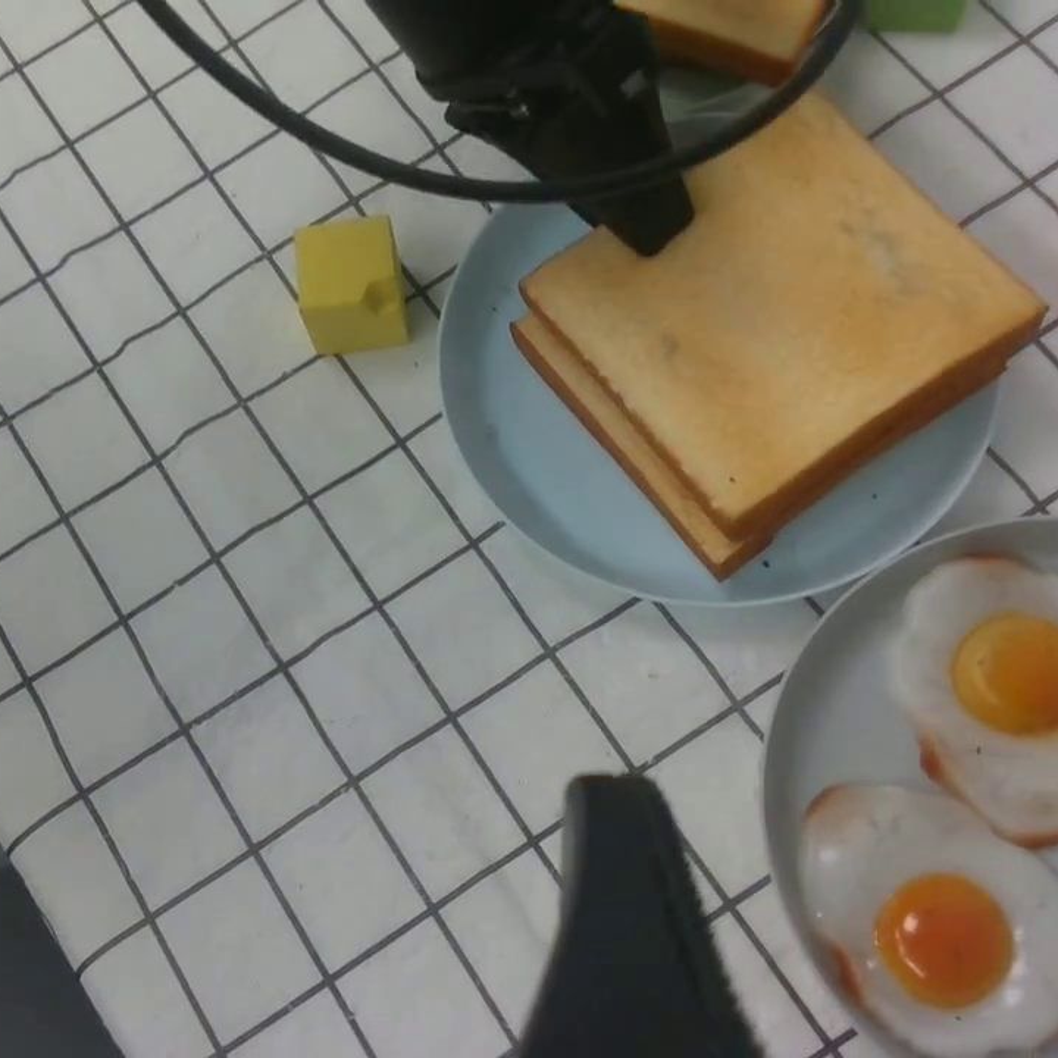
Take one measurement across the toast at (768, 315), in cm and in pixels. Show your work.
Actual size ~ 11.7 cm
Edge pixels: (626, 416), (929, 203)
Size in pixels = sqrt((929 - 626)**2 + (416 - 203)**2) = 370 px
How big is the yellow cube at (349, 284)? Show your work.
Actual size ~ 4.6 cm
Edge pixels: (340, 223), (359, 350)
Size in pixels = sqrt((359 - 340)**2 + (350 - 223)**2) = 128 px
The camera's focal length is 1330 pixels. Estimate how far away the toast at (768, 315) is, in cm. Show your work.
Distance from the camera = focal length * actual size / size in pixels = 1330 * 11.7 / 370 = 42.1 cm
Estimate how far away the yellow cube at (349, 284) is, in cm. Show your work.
Distance from the camera = focal length * actual size / size in pixels = 1330 * 4.6 / 128 = 47.8 cm
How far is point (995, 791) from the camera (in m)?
0.406
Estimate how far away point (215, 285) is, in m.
0.520
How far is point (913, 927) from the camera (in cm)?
39.4
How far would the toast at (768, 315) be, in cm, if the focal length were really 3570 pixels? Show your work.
Distance from the camera = focal length * actual size / size in pixels = 3570 * 11.7 / 370 = 112.9 cm
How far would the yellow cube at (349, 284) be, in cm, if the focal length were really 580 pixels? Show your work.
Distance from the camera = focal length * actual size / size in pixels = 580 * 4.6 / 128 = 20.8 cm
